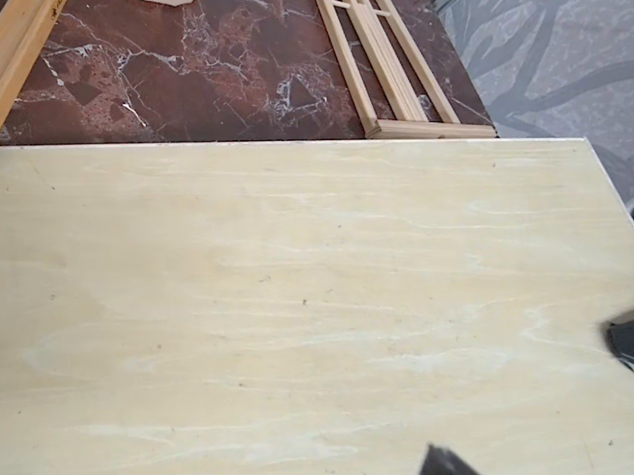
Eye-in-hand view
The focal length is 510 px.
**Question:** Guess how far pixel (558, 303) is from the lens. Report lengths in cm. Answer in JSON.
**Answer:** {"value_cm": 38.6}

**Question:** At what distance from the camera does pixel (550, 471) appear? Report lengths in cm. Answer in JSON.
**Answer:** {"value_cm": 33.7}

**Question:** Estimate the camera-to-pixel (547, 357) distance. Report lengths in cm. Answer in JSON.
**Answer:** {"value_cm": 36.7}

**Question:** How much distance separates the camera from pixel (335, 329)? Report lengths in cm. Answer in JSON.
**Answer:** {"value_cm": 32.5}

